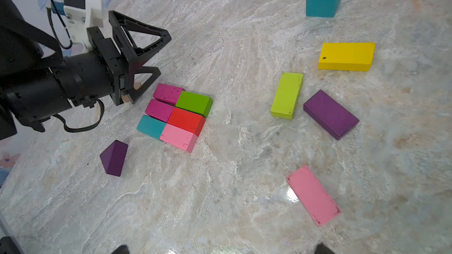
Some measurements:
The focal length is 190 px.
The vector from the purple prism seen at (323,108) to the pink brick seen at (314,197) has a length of 10 cm.
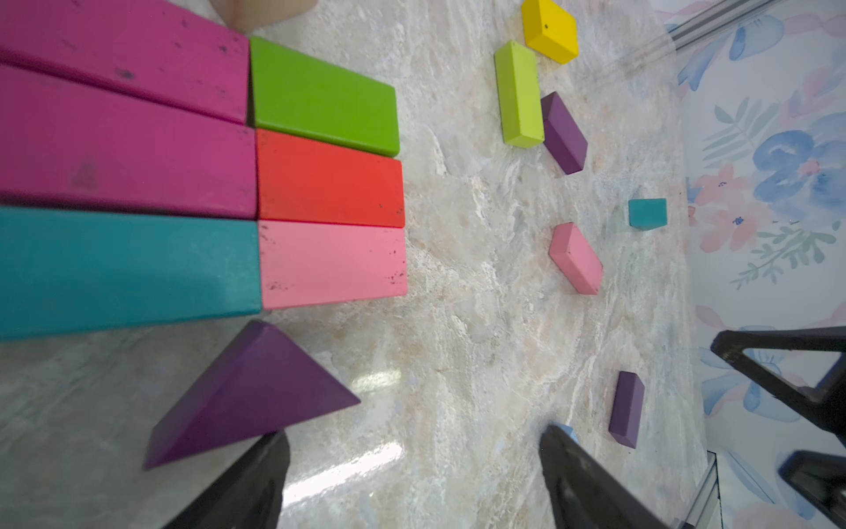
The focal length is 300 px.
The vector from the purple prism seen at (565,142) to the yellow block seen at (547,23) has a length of 9 cm.
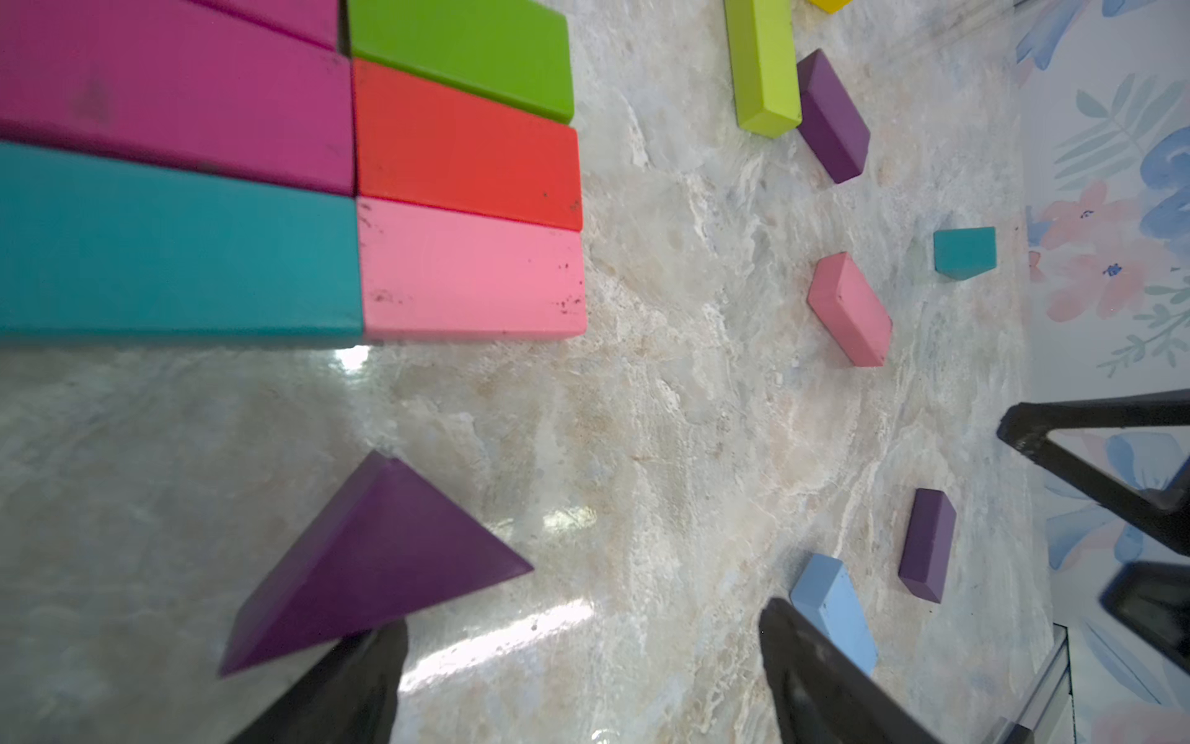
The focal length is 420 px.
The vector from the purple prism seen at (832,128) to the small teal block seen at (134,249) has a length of 27 cm.
